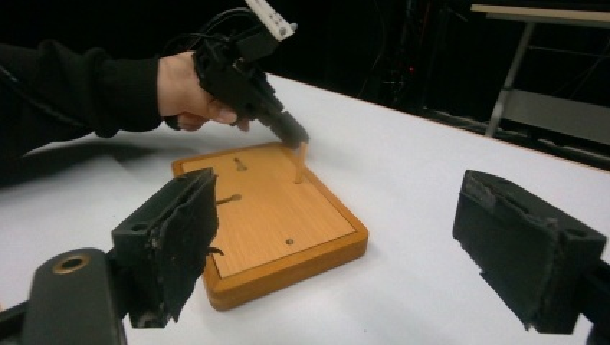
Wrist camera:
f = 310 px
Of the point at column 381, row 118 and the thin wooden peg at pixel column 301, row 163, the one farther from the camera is the point at column 381, row 118.
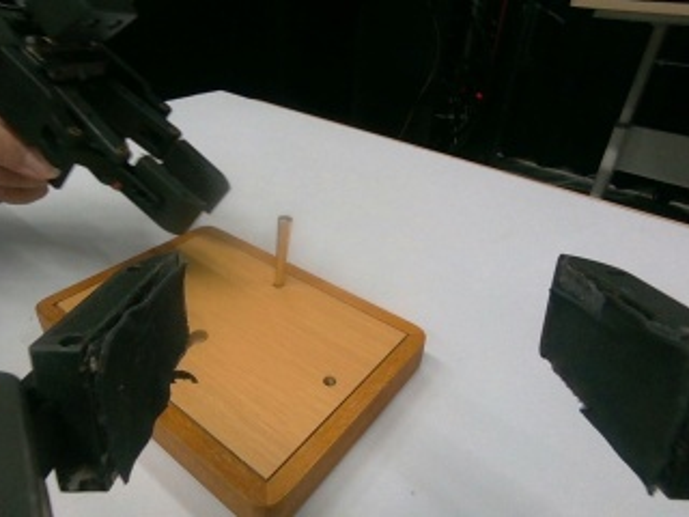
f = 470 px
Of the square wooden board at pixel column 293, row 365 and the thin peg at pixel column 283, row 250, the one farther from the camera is the thin peg.
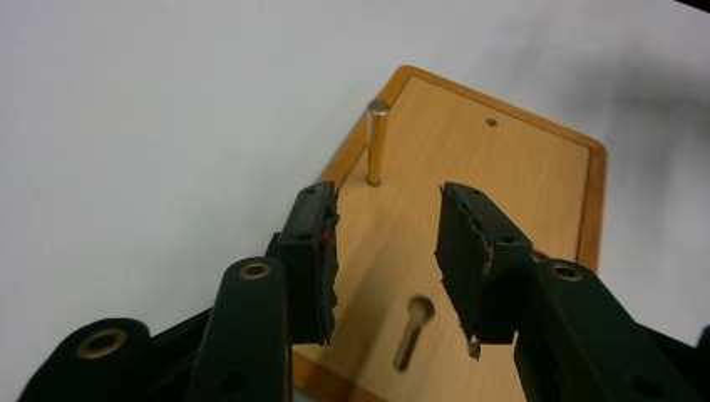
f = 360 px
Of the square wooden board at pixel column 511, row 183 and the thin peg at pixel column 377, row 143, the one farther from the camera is the square wooden board.
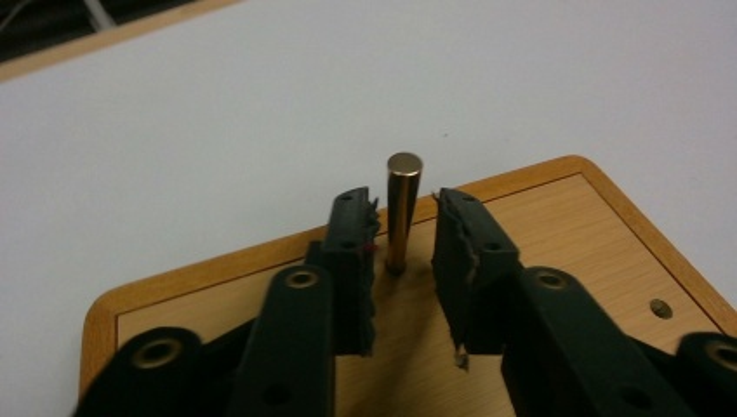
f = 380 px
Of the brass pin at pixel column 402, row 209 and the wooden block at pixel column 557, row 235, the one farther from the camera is the wooden block.
